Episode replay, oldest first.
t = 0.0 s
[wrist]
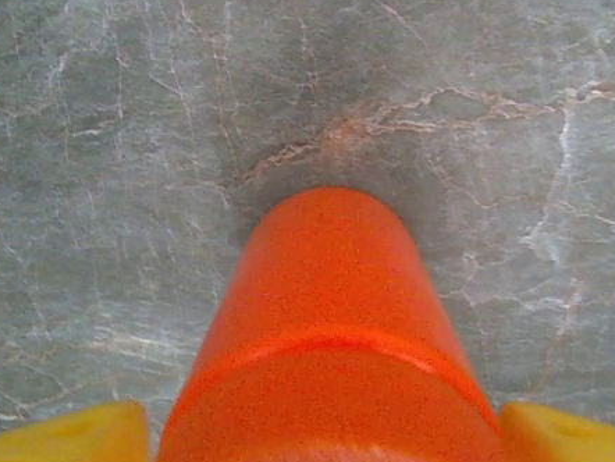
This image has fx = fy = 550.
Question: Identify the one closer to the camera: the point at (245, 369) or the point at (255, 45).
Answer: The point at (245, 369)

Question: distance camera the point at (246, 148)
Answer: About 155 mm

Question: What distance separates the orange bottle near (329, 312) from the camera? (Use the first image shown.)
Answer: About 79 mm

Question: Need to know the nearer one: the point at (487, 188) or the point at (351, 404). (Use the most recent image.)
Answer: The point at (351, 404)

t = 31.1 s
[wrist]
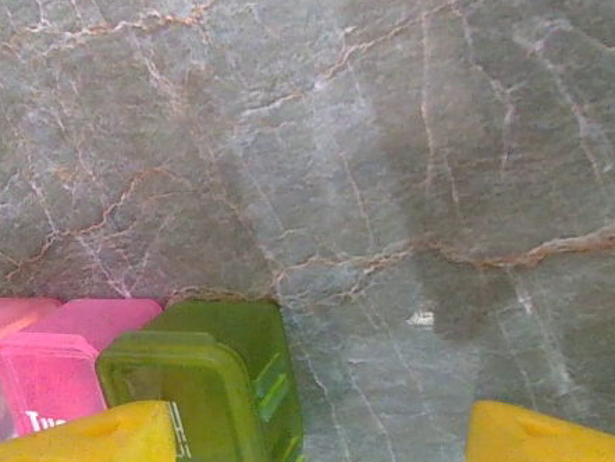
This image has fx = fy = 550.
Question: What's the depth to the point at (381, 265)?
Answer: About 96 mm

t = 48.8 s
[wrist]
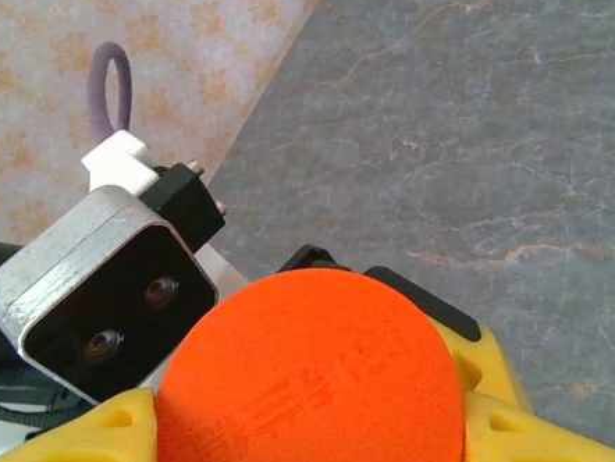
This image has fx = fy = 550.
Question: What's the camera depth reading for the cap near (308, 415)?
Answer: About 80 mm

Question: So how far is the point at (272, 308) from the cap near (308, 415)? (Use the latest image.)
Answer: About 18 mm

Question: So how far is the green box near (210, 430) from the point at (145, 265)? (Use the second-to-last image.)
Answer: About 41 mm

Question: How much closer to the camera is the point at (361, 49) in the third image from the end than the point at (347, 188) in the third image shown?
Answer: 438 mm

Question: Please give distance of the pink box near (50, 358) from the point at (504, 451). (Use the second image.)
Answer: About 80 mm

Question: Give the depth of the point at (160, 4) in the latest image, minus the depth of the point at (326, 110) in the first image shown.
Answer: 561 mm

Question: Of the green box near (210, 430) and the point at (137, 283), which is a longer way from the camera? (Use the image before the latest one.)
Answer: The point at (137, 283)

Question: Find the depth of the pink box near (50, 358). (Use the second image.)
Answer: About 102 mm

